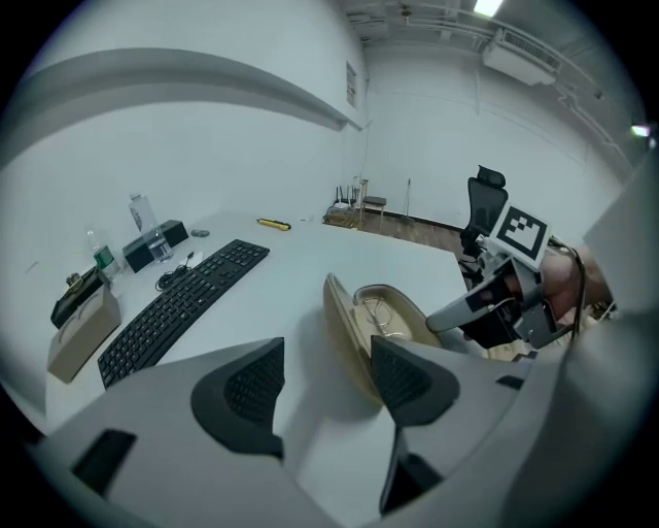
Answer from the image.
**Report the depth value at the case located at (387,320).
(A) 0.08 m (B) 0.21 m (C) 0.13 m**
(B)

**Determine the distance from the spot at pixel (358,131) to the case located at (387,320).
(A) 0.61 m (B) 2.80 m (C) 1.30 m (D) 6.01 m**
(B)

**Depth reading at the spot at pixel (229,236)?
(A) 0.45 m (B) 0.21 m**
(A)

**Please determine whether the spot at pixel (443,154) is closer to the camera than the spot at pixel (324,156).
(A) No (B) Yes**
(A)

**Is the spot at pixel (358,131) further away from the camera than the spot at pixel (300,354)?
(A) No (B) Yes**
(B)

